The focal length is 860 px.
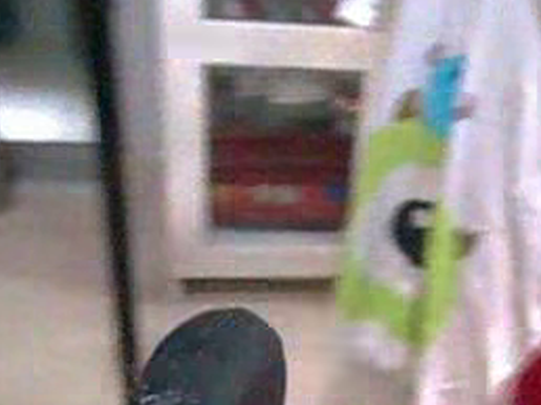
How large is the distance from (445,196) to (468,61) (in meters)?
0.125

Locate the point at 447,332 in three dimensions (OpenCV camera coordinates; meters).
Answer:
(0.172, 0.127, 0.810)

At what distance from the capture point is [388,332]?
876mm

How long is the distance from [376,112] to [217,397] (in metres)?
0.734

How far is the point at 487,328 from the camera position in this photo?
2.547ft

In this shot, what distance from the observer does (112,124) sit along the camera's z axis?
672mm

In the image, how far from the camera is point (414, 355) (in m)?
0.868

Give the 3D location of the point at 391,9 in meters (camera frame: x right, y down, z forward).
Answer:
(0.107, -0.169, 0.767)

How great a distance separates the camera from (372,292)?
86.9 cm

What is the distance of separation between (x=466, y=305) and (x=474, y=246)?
0.064 metres

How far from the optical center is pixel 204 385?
79mm

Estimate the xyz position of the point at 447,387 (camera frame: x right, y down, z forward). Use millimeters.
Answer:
(177, 186, 827)

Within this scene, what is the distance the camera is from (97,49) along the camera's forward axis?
0.641m

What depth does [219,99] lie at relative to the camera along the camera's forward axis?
127.7 cm

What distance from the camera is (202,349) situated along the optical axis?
86 mm
